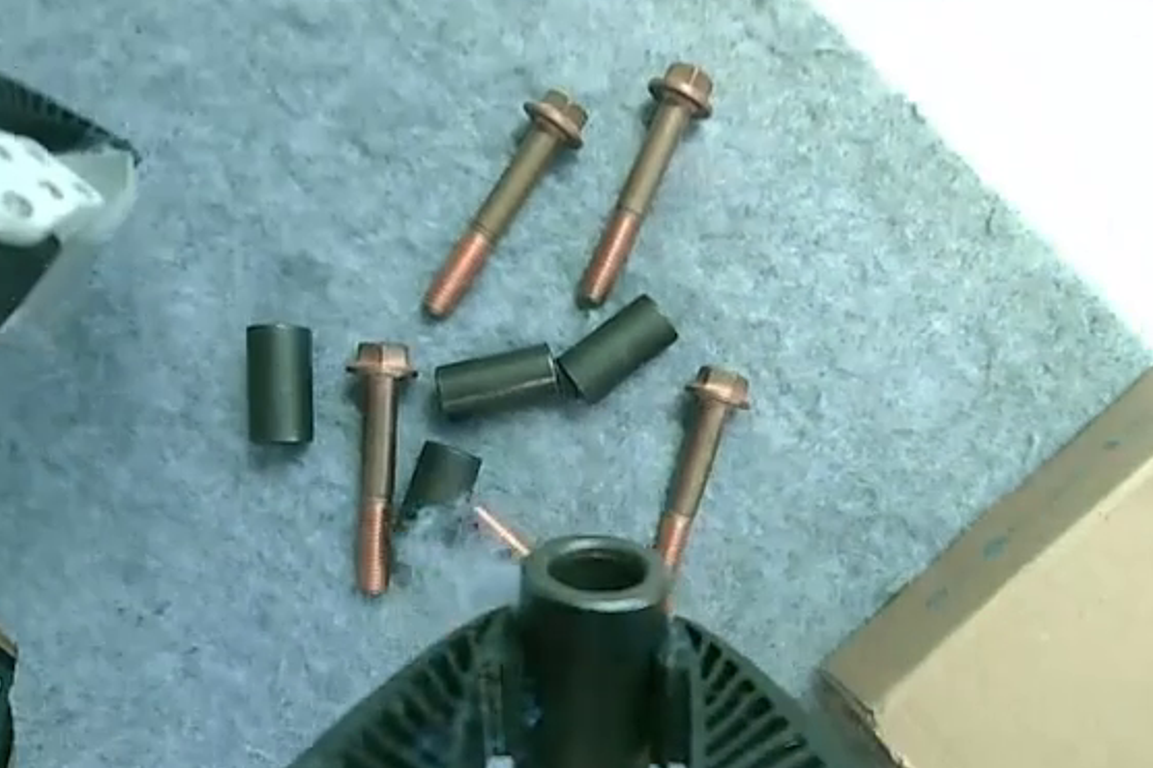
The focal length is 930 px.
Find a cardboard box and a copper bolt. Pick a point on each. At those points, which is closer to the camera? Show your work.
Cardboard box: pixel (1069, 682), depth: about 29.7 cm
Copper bolt: pixel (557, 119), depth: about 26.8 cm
Depths: 26.8 < 29.7
Closer: copper bolt
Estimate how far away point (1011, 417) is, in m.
0.295
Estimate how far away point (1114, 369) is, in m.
0.298
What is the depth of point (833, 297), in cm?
29.0
